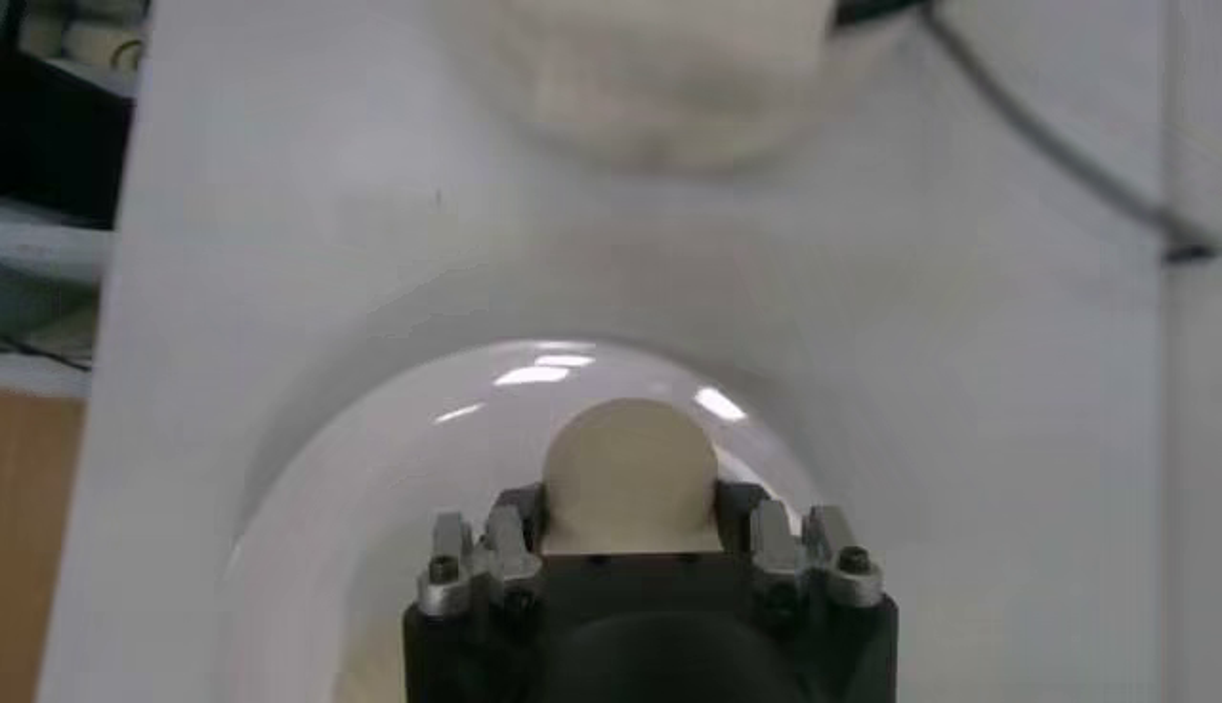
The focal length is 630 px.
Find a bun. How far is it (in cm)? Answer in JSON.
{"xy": [629, 478], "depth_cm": 22.5}
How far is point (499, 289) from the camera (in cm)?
34.6
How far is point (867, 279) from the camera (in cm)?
37.1
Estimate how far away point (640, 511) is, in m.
0.22
